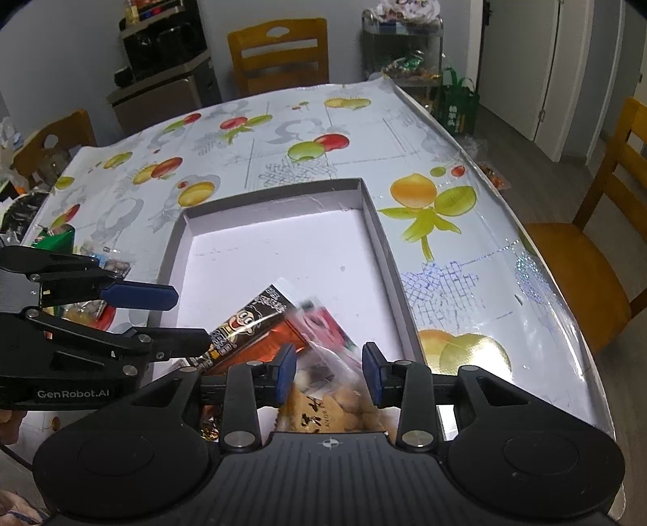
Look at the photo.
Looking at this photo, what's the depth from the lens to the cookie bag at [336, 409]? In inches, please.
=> 6.0in
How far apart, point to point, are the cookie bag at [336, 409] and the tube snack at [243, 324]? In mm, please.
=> 105mm
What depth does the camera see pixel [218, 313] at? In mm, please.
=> 248mm
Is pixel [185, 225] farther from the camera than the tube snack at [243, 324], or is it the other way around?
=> pixel [185, 225]
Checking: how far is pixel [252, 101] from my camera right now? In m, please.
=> 0.569m
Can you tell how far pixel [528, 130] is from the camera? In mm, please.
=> 1830mm
